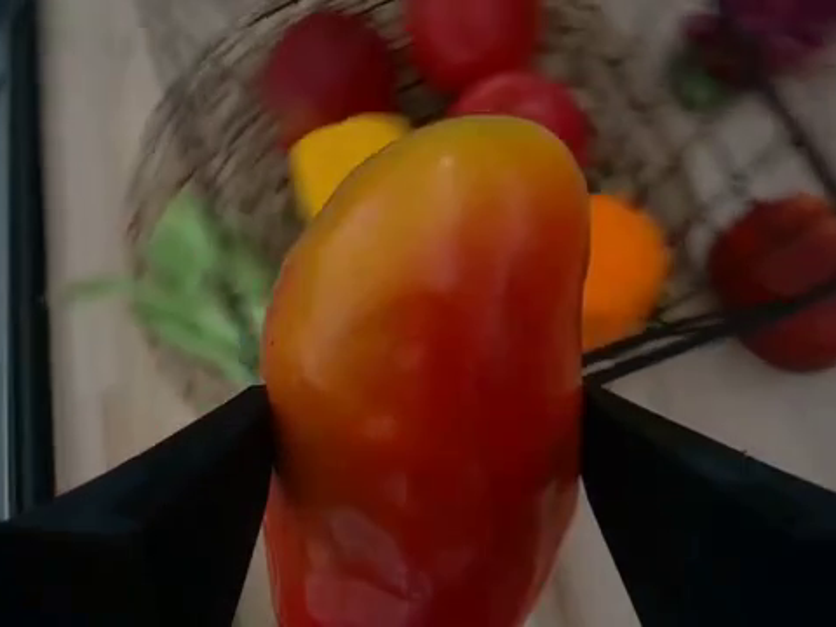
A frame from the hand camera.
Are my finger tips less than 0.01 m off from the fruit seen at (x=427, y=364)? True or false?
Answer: False.
